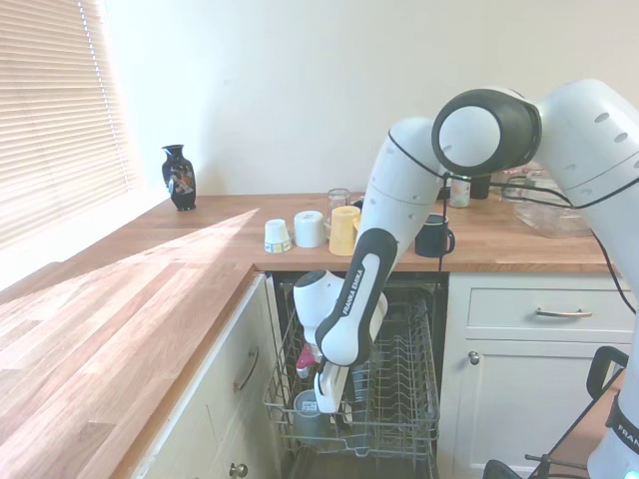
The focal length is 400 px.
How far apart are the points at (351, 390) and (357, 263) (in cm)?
43.0
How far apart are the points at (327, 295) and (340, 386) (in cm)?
20.1
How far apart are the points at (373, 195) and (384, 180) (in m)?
0.030
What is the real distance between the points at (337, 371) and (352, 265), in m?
0.297
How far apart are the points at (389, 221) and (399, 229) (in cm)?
1.9
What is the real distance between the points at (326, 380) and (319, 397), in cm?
3.7
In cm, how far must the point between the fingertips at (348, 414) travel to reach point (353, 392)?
4.9
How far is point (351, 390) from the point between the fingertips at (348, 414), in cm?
5.1
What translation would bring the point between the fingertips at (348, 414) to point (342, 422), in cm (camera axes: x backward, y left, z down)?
5.7, 1.7, -0.9
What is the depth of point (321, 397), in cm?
75.6
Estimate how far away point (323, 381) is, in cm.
75.3
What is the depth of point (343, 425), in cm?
83.4
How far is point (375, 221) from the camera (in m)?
0.608
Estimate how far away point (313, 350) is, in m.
0.794
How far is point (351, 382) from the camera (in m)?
0.906
